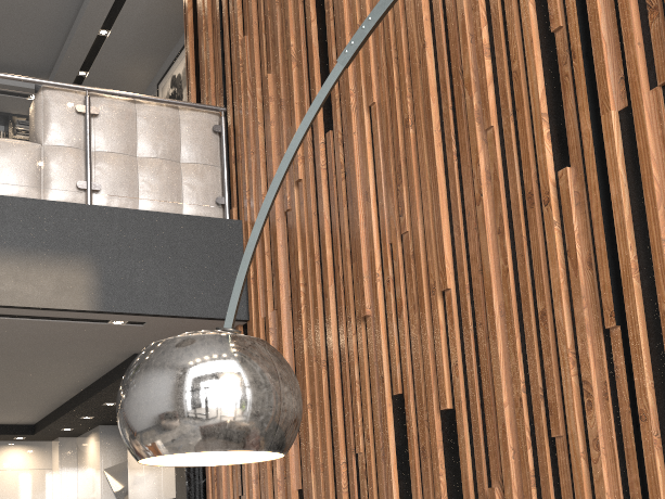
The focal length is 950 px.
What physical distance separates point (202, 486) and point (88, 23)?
426 centimetres

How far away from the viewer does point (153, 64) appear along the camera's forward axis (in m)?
8.83

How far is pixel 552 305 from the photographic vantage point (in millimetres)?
3253

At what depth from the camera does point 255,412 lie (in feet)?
4.83

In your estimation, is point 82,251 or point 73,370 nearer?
point 82,251

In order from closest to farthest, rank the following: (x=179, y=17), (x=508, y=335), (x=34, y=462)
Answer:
(x=508, y=335), (x=179, y=17), (x=34, y=462)

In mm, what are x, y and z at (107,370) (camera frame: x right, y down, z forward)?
(-1576, 842, 6526)

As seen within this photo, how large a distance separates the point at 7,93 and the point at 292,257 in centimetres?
183

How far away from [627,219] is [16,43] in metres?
7.03

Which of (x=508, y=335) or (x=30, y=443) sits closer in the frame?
(x=508, y=335)

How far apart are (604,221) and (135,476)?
524 centimetres

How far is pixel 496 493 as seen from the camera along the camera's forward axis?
10.9ft

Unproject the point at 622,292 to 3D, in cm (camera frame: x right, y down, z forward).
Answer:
(88, 14, 299)

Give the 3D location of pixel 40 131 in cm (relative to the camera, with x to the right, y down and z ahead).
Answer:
(-161, -65, 524)

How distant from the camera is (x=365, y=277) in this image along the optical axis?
428cm

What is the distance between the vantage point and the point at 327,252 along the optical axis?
463cm

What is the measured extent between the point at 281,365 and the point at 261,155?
3952 millimetres

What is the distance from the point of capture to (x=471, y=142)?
3698mm

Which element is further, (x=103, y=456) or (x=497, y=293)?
(x=103, y=456)

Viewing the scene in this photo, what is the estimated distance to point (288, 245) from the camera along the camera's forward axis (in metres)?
5.08

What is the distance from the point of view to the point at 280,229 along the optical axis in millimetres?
5139

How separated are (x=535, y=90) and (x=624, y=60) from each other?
0.37 meters

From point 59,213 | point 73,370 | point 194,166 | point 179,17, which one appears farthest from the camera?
point 179,17
